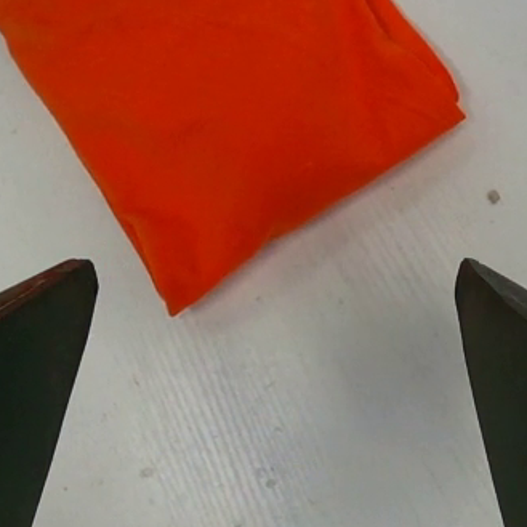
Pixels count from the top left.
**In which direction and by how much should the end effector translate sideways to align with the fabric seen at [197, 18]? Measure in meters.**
left by 0.041

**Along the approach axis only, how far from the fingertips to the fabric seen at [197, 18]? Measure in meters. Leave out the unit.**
0.164

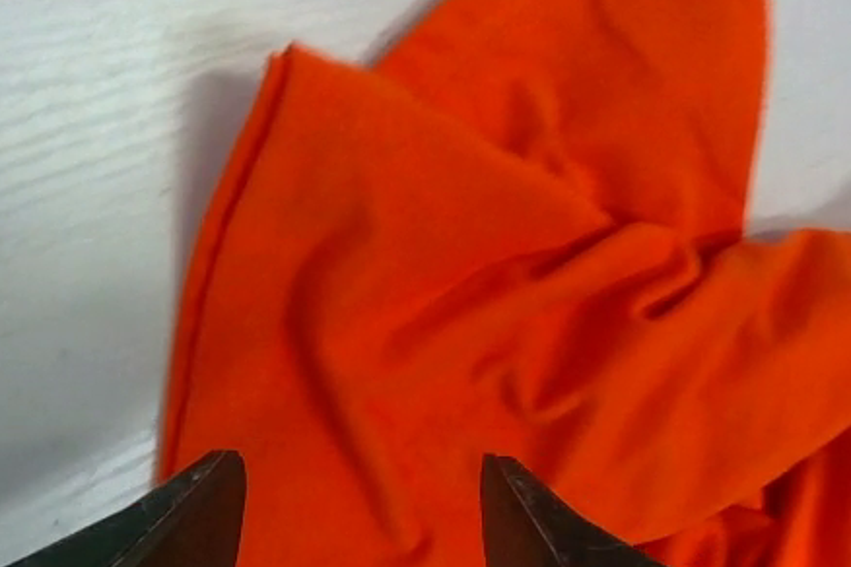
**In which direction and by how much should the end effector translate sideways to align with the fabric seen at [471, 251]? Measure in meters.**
right by 0.028

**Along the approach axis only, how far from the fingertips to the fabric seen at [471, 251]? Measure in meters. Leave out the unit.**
0.076

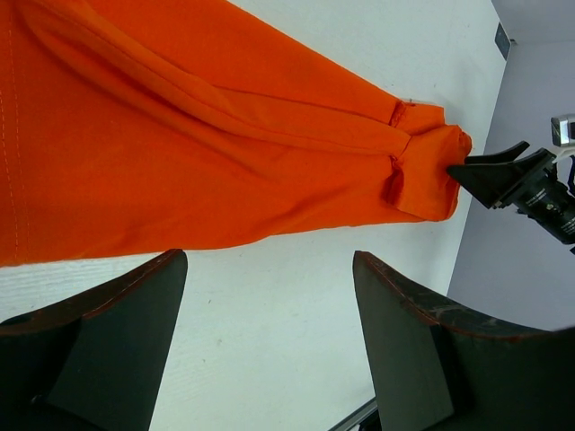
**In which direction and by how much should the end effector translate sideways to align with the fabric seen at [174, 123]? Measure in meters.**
left by 0.063

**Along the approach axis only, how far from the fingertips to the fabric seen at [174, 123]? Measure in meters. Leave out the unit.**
0.106

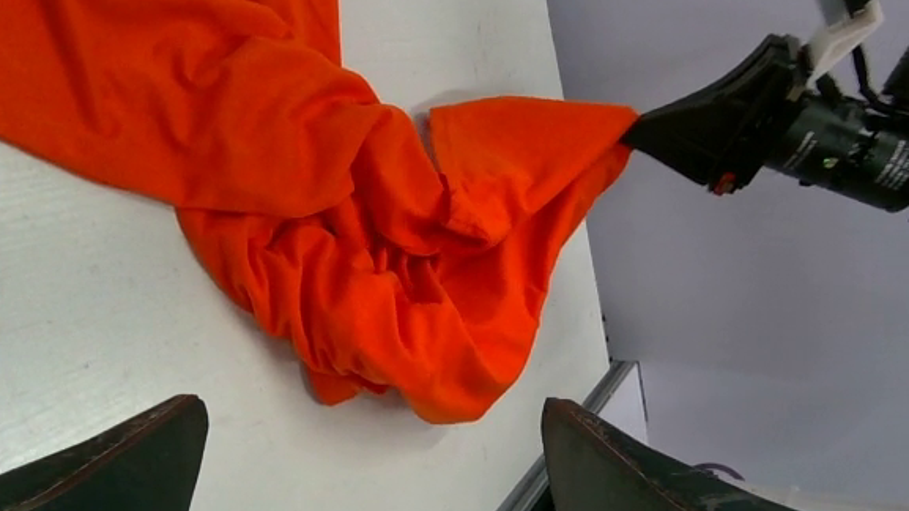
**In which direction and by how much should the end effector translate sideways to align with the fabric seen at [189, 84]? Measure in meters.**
left by 0.097

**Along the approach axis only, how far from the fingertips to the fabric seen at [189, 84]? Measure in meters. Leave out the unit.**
0.209

